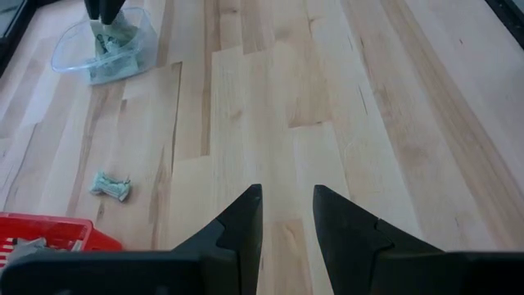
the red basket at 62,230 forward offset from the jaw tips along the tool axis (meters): 0.10
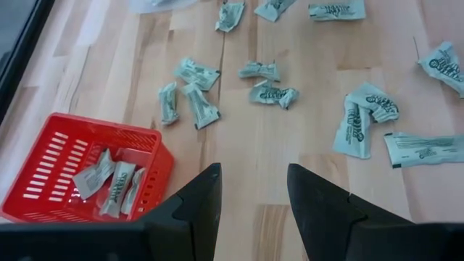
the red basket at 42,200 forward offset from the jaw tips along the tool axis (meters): 0.12
